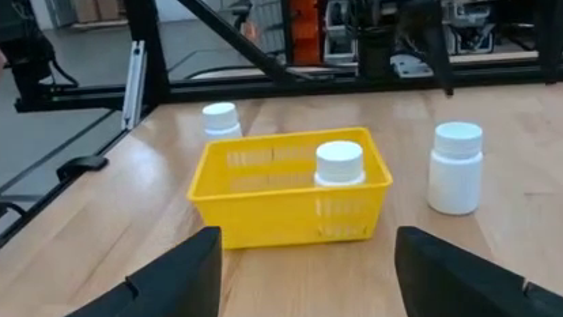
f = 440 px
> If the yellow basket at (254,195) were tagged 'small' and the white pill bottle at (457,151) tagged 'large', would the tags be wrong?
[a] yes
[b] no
a
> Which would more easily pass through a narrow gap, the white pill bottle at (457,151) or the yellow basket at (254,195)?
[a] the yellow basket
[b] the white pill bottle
b
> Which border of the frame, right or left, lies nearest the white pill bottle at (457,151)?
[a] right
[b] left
a
